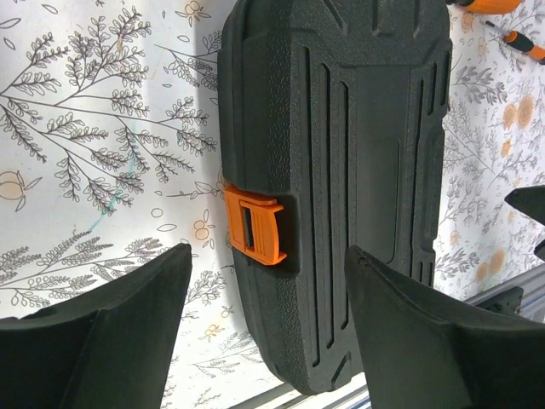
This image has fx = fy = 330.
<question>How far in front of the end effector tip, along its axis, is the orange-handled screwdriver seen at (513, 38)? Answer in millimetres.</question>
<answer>269 mm.</answer>
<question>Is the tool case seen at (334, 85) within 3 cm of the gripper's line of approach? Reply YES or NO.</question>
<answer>NO.</answer>
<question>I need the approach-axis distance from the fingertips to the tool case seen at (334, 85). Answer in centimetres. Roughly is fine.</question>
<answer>6 cm.</answer>
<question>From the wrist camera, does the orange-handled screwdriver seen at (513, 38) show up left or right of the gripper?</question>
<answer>Right.</answer>
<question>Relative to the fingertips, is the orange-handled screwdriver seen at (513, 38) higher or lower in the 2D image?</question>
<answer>Higher.</answer>
